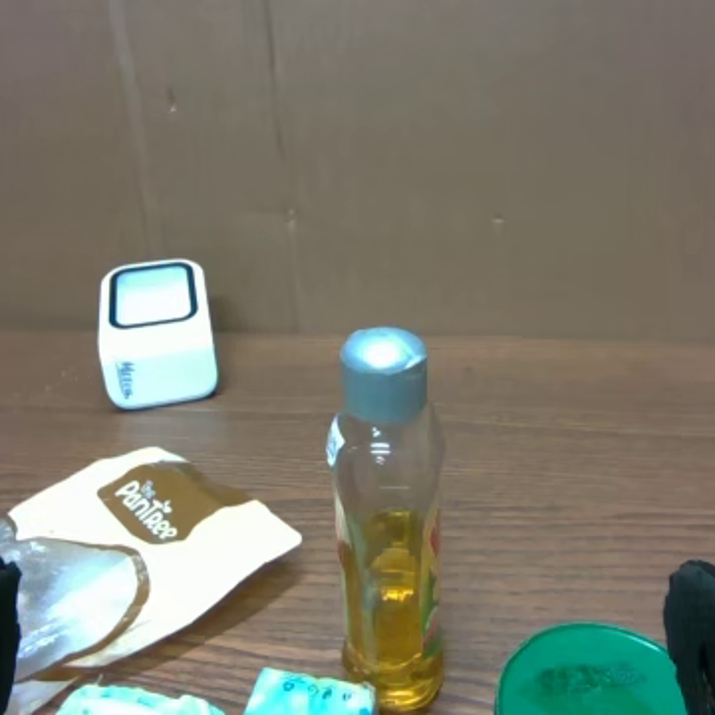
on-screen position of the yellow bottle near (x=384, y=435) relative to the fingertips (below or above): Above.
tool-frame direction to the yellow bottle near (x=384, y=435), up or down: Down.
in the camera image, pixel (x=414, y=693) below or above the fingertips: Below.
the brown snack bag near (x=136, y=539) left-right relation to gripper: Left.
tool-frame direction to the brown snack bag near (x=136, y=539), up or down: Down.
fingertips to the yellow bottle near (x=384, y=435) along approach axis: 12 centimeters.
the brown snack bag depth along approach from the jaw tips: 20 centimeters.
